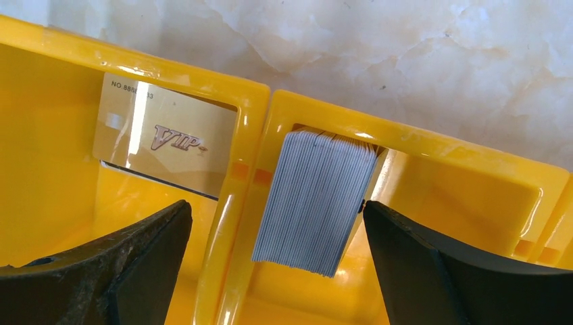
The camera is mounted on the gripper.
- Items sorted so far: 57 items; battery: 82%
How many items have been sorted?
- 57 items
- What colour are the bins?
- Yellow
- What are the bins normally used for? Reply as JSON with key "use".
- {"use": "storing and sorting small items"}
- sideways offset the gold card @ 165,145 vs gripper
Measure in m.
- 0.069 m left
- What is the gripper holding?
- Nothing, it's open
